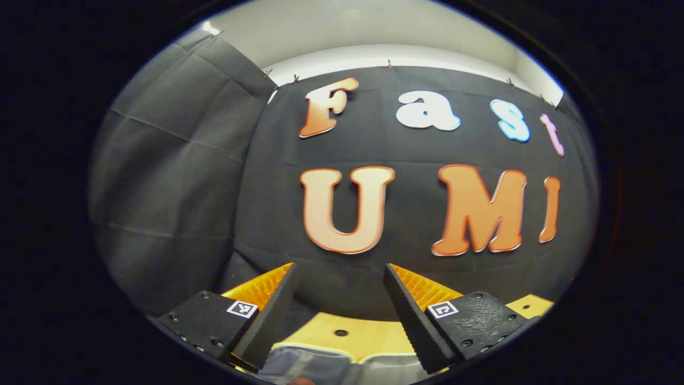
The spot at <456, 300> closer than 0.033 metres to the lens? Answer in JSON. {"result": false}
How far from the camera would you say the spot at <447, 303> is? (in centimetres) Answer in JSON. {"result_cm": 6.3}
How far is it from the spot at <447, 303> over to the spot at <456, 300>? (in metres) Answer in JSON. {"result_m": 0.007}
